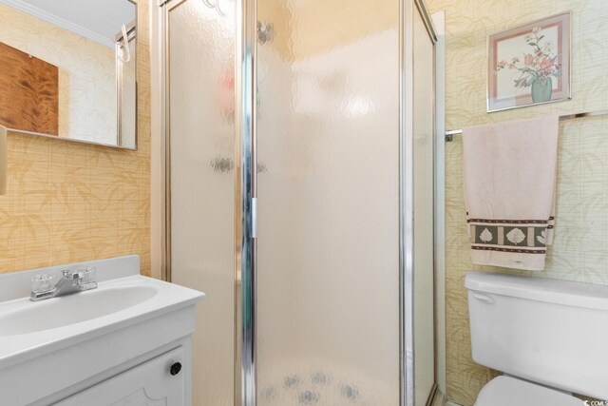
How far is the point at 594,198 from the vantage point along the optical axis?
43.5 inches

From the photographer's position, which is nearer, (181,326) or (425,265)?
(181,326)

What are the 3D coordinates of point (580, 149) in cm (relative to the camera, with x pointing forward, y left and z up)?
(112, -108, 21)

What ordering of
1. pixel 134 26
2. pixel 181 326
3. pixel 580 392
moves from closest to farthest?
pixel 181 326, pixel 580 392, pixel 134 26

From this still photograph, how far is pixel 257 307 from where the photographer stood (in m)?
1.00

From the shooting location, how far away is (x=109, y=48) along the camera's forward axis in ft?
3.65

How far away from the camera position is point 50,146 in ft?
3.22

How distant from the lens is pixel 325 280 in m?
1.06

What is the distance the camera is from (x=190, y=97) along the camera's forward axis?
1168 mm

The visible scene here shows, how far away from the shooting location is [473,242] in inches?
48.5

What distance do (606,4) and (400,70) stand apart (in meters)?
0.91

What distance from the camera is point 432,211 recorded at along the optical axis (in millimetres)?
1353

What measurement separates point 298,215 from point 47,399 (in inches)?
30.8

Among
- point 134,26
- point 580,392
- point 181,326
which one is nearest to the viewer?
point 181,326

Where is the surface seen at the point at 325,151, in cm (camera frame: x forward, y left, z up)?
(103, -8, 18)

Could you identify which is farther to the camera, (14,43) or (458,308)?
(458,308)

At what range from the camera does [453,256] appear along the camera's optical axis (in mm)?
1386

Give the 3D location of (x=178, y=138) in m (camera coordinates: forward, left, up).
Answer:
(1.21, 0.53, 0.27)

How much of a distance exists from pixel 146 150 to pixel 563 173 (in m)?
1.72

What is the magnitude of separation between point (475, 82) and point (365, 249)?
3.22ft

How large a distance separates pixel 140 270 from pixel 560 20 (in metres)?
1.99

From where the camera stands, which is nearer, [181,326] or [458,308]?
[181,326]

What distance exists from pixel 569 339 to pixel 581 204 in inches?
20.0
